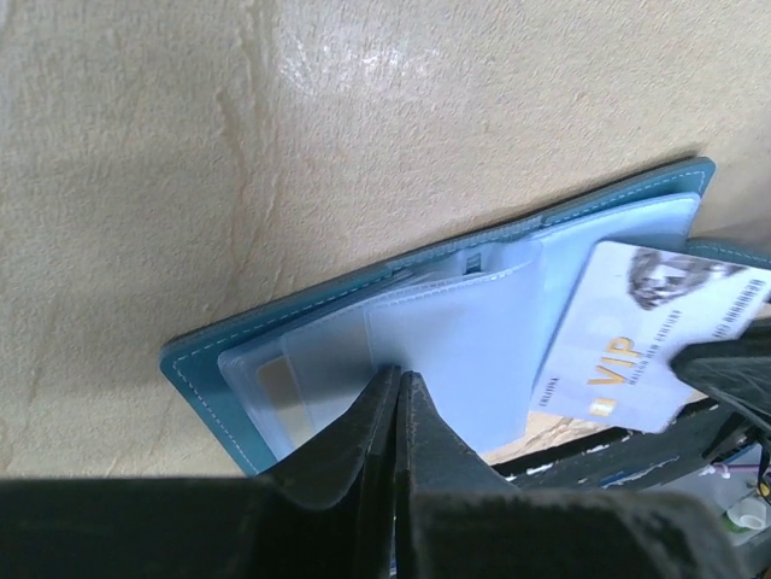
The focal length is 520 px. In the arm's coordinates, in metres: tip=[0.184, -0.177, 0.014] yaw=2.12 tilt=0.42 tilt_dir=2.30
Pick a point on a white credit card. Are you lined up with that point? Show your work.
White credit card: at (658, 300)
Going straight down, the gripper lands at: (385, 350)
Error right in the image ≈ 0.081 m
Error up in the image ≈ 0.010 m
Image right, in the arm's axes = (cos(yaw), sin(yaw)) = (cos(2.12), sin(2.12)) = (-0.522, 0.853)
Image up, in the arm's axes = (-sin(yaw), cos(yaw)) = (-0.853, -0.522)
Move = error right × image right + error up × image up = 0.081 × (-0.522, 0.853) + 0.010 × (-0.853, -0.522) = (-0.051, 0.064) m
Goal = tip + move = (0.184, -0.177) + (-0.051, 0.064) = (0.133, -0.113) m
Length of the move = √((-0.051)² + 0.064²) = 0.082 m
Lined up (within 0.02 m)? 0.082 ≥ 0.02, so no
